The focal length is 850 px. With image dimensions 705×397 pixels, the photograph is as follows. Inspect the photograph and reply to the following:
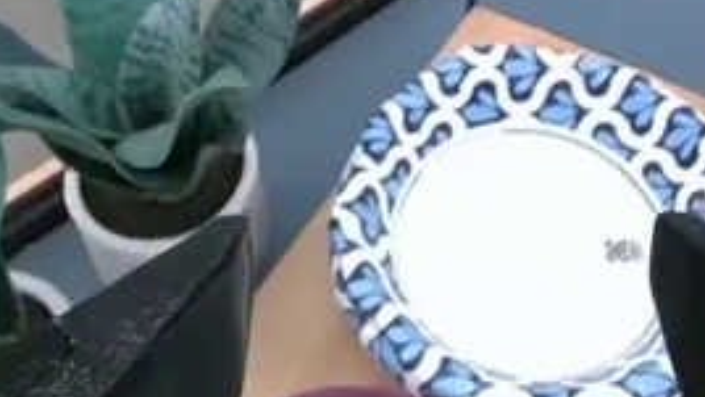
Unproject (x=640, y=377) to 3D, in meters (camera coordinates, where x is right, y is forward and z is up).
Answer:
(0.116, 0.348, -0.071)

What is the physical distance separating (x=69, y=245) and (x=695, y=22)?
0.453 meters

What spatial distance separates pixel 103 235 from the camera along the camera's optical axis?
41.9 centimetres

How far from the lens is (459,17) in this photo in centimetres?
60.6

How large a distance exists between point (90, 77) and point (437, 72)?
170 mm

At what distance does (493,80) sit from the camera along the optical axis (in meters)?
0.436

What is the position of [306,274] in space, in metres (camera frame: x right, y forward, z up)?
(-0.023, 0.449, -0.038)

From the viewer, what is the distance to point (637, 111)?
1.393 ft

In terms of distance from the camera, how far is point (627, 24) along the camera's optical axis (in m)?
0.602

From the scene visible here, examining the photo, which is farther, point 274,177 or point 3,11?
point 3,11

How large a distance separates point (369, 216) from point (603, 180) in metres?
0.125

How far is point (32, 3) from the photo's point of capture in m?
1.978

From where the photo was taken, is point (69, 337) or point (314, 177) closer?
point (69, 337)

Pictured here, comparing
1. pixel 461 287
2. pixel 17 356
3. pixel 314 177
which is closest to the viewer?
pixel 17 356

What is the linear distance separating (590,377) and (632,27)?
1.076 feet

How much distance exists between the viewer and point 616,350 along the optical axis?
37.2cm

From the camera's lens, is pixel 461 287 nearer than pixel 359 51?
Yes

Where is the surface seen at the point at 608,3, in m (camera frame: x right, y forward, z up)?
(0.190, 0.615, 0.144)

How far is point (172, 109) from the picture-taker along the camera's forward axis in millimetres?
383

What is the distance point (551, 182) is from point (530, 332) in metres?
0.084

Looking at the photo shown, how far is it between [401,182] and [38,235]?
22.9cm

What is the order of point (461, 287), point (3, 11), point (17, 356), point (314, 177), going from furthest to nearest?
point (3, 11) > point (314, 177) > point (461, 287) > point (17, 356)

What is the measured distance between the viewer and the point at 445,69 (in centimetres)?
43.5
